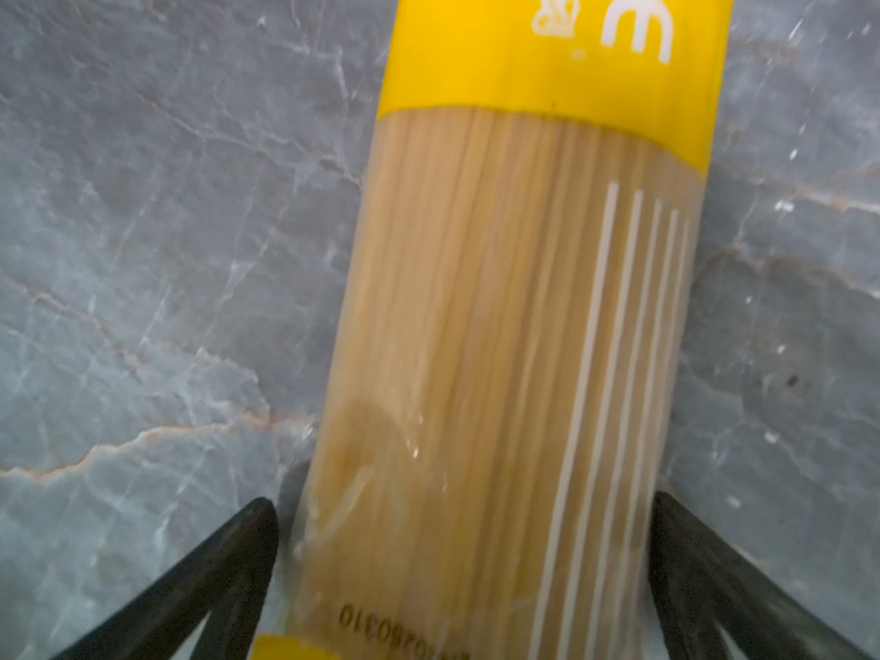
How much left-right adjustment before the fingers are lined up with the yellow-ended PASTATIME spaghetti bag at (507, 342)?
Answer: right by 0.9 centimeters
To aim straight at the yellow-ended PASTATIME spaghetti bag at (507, 342), how far up or down in the tool frame should the gripper travel?
[A] down by 5.2 centimeters
[B] up by 5.2 centimeters
Answer: [B] up by 5.2 centimeters
Tell me the distance from the viewpoint to the yellow-ended PASTATIME spaghetti bag at (507, 342).
[A] 1.8 centimeters
[B] 14.2 centimeters
[C] 7.1 centimeters
[D] 3.6 centimeters
Answer: [C] 7.1 centimeters
